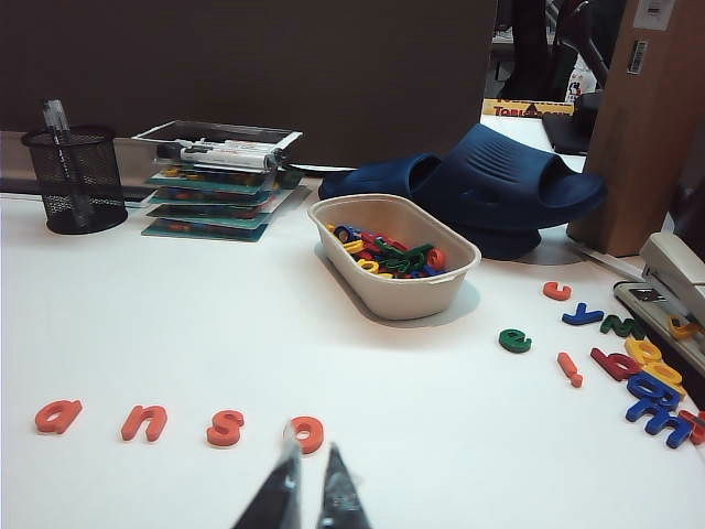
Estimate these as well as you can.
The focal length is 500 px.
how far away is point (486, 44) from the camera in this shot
approx. 62.4 cm
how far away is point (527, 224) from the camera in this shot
approx. 48.8 cm
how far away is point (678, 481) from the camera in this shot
approx. 28.3 cm
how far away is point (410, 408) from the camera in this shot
approx. 32.8 cm
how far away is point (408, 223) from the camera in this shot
approx. 52.4 cm
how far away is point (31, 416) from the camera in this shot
approx. 31.3 cm
